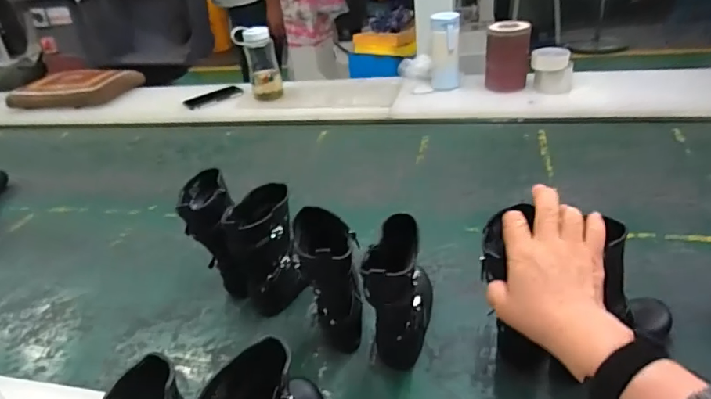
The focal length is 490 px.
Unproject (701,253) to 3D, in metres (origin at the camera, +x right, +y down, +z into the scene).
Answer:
(0.507, 0.078, 0.710)

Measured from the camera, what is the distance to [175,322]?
2.299ft

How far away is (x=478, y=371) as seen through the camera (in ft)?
1.919

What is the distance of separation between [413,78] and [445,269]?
2.534ft

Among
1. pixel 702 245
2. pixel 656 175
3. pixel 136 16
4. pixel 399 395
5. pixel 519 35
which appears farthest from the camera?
pixel 136 16

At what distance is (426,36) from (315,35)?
1.732 ft

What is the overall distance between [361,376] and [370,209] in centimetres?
36.8

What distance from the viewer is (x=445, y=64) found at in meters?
1.257

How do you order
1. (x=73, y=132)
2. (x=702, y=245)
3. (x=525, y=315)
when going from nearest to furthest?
1. (x=525, y=315)
2. (x=702, y=245)
3. (x=73, y=132)

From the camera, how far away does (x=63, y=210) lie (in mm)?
1033

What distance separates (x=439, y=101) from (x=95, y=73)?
1175 millimetres

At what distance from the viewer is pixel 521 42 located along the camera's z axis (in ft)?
3.984

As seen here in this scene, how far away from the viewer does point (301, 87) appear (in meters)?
1.429

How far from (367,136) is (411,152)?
5.87 inches

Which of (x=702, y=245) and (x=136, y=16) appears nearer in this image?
(x=702, y=245)

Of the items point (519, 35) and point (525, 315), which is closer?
point (525, 315)

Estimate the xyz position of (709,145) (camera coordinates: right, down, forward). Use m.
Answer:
(0.745, -0.113, 1.022)

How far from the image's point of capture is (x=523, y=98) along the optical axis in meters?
1.194

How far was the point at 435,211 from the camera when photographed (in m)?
0.868

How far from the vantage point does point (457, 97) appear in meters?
1.250

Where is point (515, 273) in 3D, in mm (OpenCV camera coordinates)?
(140, 65, 424)

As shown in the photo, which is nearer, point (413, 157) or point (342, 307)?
point (342, 307)

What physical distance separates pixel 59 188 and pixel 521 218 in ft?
3.472
